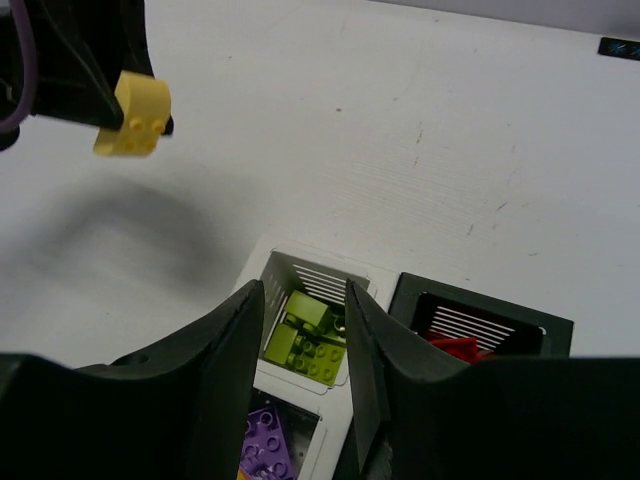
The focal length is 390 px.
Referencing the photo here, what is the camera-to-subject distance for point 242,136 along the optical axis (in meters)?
0.513

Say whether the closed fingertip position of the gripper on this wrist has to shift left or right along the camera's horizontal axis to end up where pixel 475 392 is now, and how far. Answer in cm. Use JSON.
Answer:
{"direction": "right", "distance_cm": 2.1}

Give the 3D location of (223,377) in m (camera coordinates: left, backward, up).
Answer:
(0.022, -0.088, -0.030)

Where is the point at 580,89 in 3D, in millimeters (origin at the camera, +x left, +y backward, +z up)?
(-313, -465, 188)

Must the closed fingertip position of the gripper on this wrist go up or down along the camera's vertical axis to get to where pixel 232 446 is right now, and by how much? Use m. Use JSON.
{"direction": "down", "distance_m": 0.035}

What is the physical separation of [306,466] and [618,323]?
309mm

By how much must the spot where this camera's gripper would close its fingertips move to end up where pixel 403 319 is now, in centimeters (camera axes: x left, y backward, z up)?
(-5.9, -10.1, -3.0)

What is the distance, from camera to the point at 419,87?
19.84 inches

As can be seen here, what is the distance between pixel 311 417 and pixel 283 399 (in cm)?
4.0

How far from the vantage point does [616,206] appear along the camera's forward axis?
396 mm

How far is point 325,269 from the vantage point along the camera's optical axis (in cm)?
27.9

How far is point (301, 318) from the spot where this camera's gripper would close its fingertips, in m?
0.172

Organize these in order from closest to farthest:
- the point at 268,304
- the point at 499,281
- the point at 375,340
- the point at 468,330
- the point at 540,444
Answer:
1. the point at 540,444
2. the point at 375,340
3. the point at 468,330
4. the point at 268,304
5. the point at 499,281

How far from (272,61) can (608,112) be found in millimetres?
435

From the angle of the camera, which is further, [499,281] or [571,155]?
[571,155]

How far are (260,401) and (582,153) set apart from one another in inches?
16.61

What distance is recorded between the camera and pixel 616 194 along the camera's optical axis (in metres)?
0.402

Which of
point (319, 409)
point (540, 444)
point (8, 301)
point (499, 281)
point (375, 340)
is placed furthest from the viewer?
point (8, 301)

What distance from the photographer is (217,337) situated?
0.295 ft

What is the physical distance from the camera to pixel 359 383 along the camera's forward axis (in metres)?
0.101

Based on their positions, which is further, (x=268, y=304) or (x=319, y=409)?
(x=268, y=304)

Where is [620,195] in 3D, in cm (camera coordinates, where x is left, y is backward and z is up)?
(-31.1, -40.1, 5.2)

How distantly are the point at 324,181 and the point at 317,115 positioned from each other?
105 millimetres

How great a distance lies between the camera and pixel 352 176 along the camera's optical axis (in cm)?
46.0

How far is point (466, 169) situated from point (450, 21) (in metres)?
0.255

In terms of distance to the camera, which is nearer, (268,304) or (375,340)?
(375,340)

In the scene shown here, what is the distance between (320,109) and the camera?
513 millimetres
